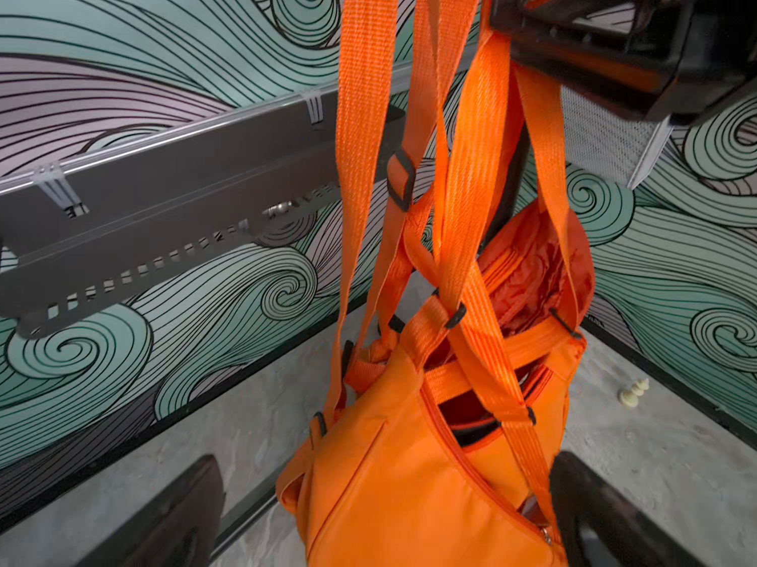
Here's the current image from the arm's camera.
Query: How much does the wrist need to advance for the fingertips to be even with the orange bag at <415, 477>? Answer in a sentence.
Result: The fingertips would draw level with the orange bag at <415, 477> after a forward move of 4.4 inches.
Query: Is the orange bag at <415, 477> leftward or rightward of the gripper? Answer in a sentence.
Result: In this image, the orange bag at <415, 477> sits on the gripper's right.
